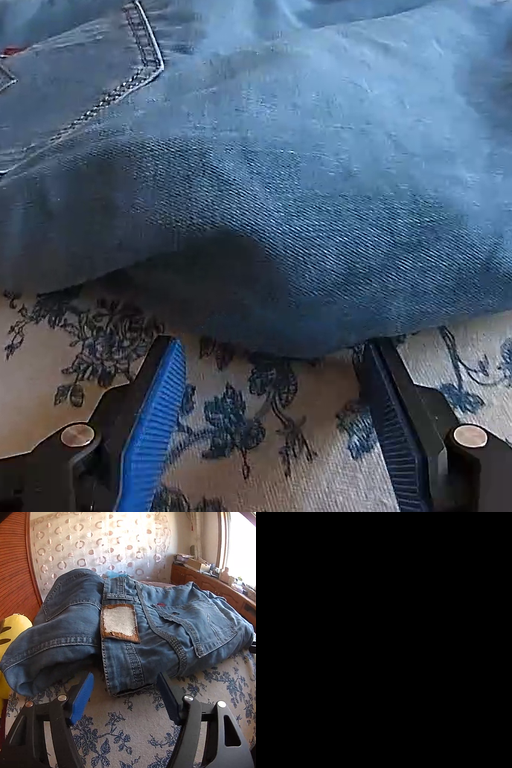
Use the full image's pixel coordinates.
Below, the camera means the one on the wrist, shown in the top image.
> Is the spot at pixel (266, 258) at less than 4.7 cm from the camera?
No
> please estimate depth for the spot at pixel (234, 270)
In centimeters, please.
10.6 cm, roughly.
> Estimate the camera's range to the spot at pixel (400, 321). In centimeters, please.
About 10.6 cm.
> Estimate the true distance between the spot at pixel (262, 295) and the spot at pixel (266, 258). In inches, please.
roughly 0.4 in
